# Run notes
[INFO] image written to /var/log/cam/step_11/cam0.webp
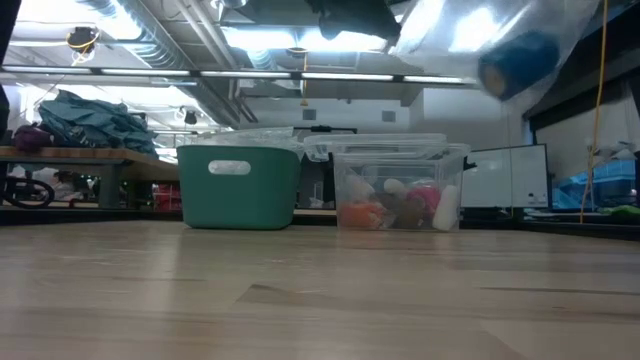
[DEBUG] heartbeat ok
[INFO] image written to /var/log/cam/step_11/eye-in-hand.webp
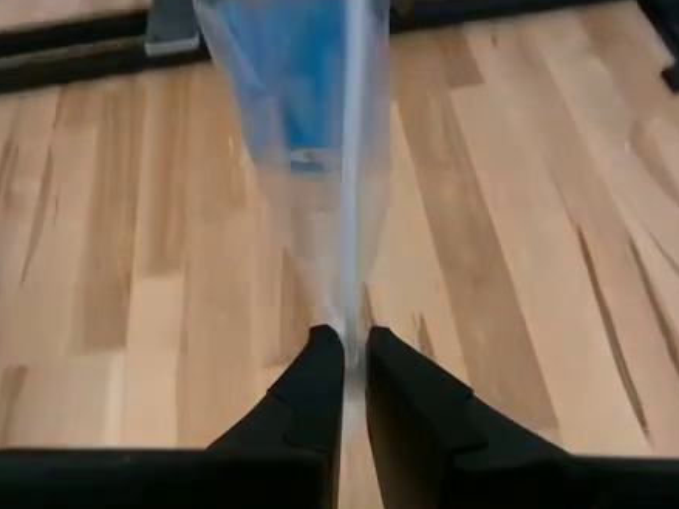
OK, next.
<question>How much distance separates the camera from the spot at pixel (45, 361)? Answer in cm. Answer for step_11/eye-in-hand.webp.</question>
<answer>32.6 centimeters</answer>
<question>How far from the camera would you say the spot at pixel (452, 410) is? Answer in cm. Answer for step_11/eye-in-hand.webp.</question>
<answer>7.0 centimeters</answer>
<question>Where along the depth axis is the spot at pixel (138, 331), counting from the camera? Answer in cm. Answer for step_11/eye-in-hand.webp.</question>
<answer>33.6 centimeters</answer>
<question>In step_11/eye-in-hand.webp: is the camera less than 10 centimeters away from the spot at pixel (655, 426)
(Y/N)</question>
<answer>N</answer>
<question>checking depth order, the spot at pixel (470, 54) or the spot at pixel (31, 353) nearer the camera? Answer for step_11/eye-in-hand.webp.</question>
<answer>The spot at pixel (31, 353)</answer>
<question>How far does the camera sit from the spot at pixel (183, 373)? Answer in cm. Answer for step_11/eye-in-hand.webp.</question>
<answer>32.1 centimeters</answer>
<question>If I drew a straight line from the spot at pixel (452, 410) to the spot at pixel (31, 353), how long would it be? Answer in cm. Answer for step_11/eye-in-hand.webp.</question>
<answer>35.1 centimeters</answer>
